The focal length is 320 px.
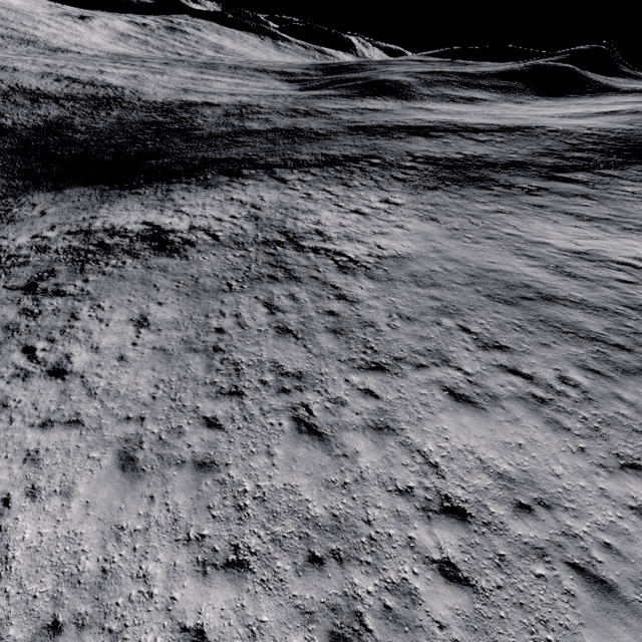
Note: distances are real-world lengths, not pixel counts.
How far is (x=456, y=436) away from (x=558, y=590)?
116 inches

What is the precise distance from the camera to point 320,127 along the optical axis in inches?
1854

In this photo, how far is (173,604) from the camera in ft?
17.0

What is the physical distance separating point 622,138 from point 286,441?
4574cm

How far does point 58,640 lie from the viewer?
4.87 metres

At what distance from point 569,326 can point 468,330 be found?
136 inches

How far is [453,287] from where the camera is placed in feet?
43.7

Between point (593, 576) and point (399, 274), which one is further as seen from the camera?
point (399, 274)

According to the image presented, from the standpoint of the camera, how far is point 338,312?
39.8ft

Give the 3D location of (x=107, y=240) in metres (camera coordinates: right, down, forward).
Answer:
(-13.87, -5.26, 20.89)

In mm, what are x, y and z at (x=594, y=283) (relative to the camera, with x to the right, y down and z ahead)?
(11376, -1566, 13359)

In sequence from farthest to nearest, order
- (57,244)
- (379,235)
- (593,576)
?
(57,244), (379,235), (593,576)

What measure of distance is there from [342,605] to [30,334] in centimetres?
1384

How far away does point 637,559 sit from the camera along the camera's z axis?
5.53 meters

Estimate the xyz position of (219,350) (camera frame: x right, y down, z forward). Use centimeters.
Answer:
(-336, 98, 1059)

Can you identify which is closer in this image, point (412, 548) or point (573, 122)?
point (412, 548)

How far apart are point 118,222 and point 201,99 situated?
62.0 meters

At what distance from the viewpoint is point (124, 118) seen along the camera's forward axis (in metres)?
55.1

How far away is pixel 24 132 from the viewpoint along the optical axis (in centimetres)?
4925

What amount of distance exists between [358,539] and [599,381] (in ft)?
26.2

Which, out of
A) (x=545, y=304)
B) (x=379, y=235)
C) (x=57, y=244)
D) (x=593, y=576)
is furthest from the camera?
(x=57, y=244)

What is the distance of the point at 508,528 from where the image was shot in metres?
5.96
